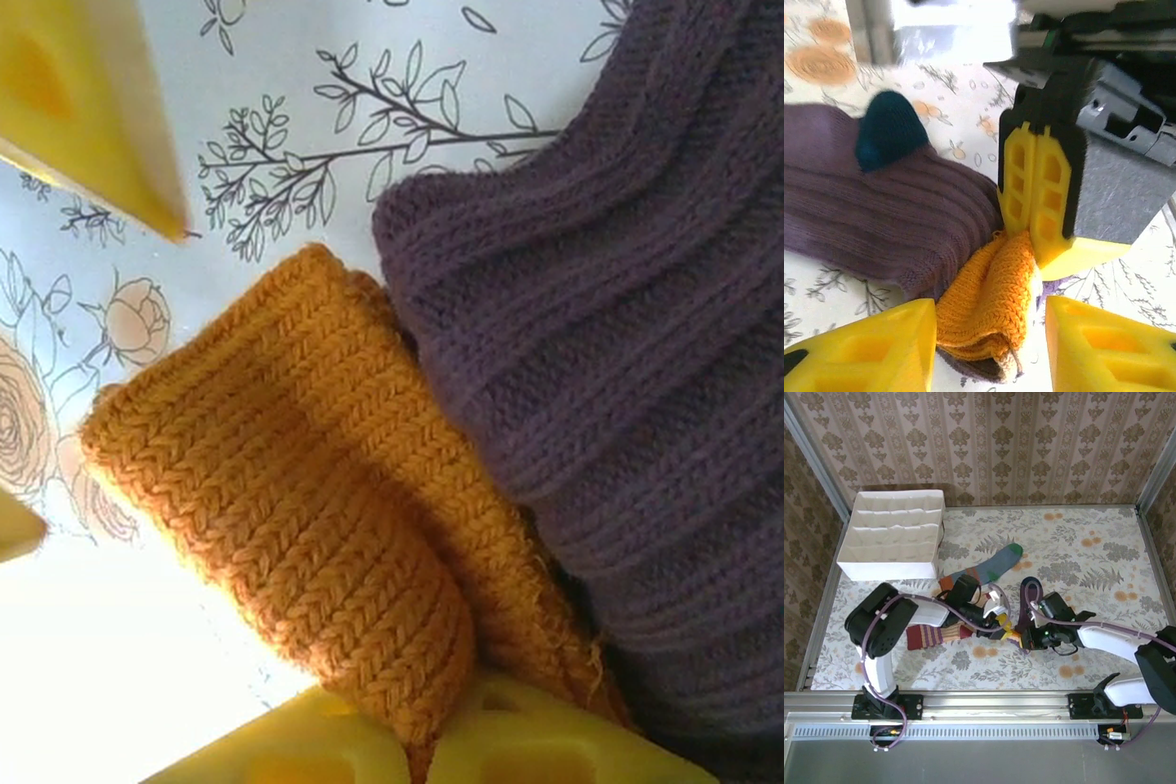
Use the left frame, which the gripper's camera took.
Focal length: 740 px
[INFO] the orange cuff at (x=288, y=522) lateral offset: left 1.4 cm
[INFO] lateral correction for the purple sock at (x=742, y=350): right
